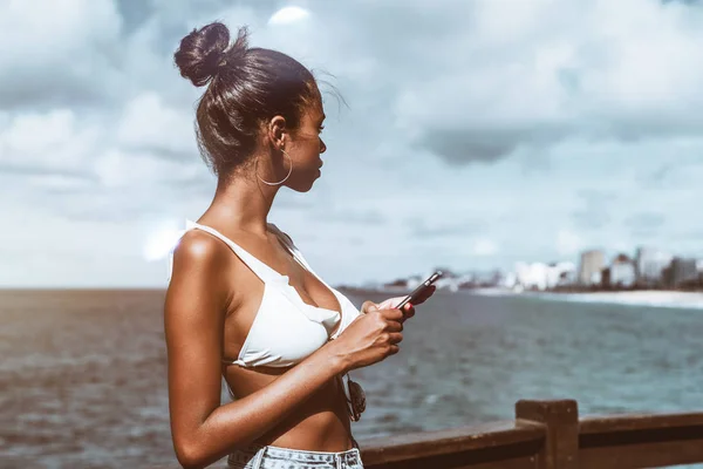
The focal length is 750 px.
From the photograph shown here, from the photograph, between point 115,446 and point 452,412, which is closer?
point 115,446

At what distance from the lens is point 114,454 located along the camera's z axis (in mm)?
22984

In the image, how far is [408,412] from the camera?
29016 millimetres

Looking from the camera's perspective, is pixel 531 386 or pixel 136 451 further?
pixel 531 386

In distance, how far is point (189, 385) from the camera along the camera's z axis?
1.32m

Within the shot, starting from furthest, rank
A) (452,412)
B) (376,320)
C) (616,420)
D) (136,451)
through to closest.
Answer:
(452,412), (136,451), (616,420), (376,320)

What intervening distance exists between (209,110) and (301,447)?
704mm

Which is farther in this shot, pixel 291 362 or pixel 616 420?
pixel 616 420

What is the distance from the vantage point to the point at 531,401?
297cm

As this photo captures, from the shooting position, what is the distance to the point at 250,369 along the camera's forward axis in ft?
4.72

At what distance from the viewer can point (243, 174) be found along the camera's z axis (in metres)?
1.56

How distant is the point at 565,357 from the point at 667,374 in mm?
10819

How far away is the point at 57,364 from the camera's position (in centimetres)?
5059

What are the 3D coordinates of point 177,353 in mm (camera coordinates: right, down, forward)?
(-309, 211, 1324)

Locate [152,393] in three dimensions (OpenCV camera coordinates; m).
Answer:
(-9.53, 7.62, 35.81)

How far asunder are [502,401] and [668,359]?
2691 cm

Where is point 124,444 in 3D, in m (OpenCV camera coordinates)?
(-7.37, 6.84, 24.27)

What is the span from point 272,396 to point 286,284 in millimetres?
222

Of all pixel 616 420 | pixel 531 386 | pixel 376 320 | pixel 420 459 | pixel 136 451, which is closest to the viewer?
pixel 376 320

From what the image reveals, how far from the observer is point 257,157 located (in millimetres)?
1557

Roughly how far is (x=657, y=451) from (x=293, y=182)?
2.43 metres

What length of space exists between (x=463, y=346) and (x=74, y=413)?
37542mm

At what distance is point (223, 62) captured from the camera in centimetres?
155
